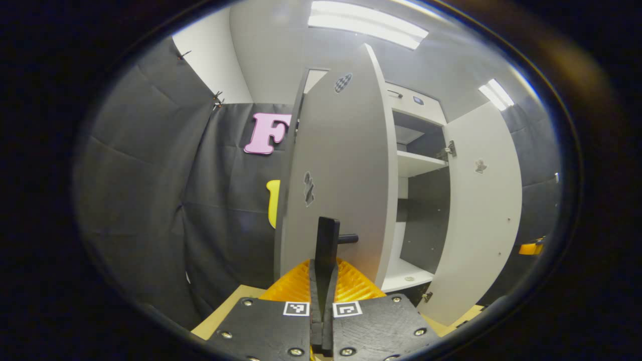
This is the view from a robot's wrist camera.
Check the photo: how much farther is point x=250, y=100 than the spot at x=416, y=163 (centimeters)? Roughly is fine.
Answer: 100
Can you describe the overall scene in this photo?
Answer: A wide, round fisheye view shows a pale cabinet with its doors open and shelves inside. Dark material covers the wall on the left, where a pink letter F is displayed, and bright lights shine from the ceiling. Part of a black gripper with printed square markers is visible at the bottom.
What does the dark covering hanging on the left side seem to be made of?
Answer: It seems to be made of black fabric.
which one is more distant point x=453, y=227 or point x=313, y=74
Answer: point x=313, y=74
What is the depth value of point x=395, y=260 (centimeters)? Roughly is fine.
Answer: 31
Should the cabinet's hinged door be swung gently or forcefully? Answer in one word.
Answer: Gently
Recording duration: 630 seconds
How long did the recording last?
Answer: 630 seconds
